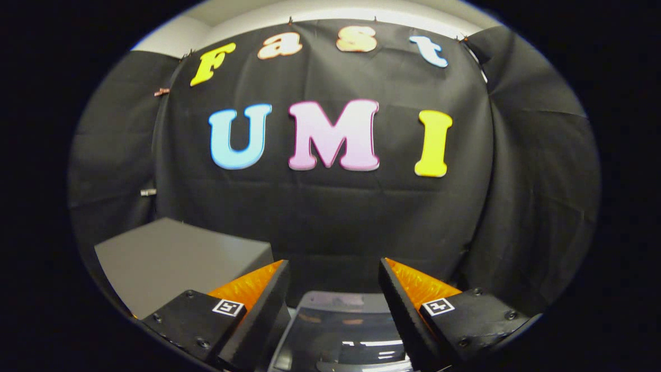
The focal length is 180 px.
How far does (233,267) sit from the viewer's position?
0.771 ft

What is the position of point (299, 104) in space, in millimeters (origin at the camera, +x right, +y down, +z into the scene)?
(-128, -383, 679)

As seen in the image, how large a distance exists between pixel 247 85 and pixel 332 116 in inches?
18.10

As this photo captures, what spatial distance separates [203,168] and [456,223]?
4.046 feet

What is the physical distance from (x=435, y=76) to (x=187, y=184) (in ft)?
4.56

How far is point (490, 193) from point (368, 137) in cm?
65.6

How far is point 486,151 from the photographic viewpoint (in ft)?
2.03

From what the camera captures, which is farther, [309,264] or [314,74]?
[309,264]

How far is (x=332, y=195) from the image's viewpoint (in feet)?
2.36

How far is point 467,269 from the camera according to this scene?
2.157ft

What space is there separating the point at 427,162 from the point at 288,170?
55.6 cm

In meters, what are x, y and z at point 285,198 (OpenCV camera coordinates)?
(-0.186, 0.060, 0.742)

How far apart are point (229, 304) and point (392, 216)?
2.342ft

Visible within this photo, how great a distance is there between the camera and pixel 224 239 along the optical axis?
0.33 m

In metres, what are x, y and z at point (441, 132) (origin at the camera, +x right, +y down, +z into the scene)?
(0.453, -0.258, 0.632)

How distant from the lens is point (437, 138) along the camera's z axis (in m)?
0.64

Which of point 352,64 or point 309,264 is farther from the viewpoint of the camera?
point 309,264

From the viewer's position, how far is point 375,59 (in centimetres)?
61.6

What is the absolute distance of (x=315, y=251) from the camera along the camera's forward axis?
76.1 cm

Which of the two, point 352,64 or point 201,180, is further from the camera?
point 201,180

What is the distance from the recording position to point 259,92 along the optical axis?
682 mm
